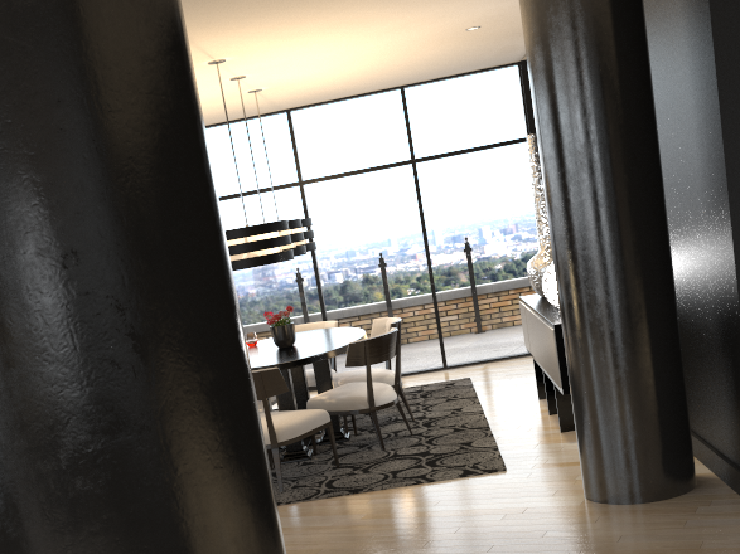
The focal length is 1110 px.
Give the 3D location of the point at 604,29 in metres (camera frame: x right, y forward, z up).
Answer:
(1.04, 5.34, 1.09)

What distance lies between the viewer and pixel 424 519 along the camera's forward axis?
5.79m

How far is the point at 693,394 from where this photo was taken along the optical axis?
6126mm

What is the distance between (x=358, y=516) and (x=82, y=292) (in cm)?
428

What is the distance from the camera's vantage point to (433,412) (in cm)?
879

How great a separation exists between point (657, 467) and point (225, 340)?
3729 millimetres

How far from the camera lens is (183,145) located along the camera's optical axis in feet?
7.16

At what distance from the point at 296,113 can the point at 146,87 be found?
9054mm

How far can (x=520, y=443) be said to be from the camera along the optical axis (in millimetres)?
7234

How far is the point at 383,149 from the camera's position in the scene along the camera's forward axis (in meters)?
11.1

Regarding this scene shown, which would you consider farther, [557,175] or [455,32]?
[455,32]

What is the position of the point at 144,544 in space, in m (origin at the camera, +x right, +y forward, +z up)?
(-0.42, 2.03, -0.50)

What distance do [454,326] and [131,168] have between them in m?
9.17

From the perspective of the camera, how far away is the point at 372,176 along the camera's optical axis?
36.4 feet

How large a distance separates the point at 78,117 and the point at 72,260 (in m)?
0.25

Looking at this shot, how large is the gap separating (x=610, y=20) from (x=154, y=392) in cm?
384

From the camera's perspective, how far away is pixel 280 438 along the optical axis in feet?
22.8

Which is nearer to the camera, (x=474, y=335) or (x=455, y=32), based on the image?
(x=455, y=32)

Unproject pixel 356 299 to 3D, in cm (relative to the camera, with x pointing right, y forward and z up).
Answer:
(-14, 1116, -22)

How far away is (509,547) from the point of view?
5.09 metres

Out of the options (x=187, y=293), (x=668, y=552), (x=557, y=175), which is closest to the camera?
(x=187, y=293)

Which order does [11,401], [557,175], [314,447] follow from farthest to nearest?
[314,447], [557,175], [11,401]

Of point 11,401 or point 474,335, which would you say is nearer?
point 11,401
